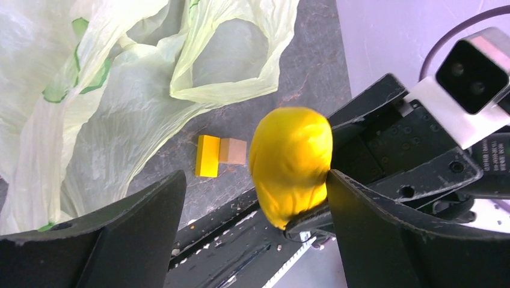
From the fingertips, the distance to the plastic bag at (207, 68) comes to 20.3 cm.
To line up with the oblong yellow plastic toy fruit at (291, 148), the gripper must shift right.
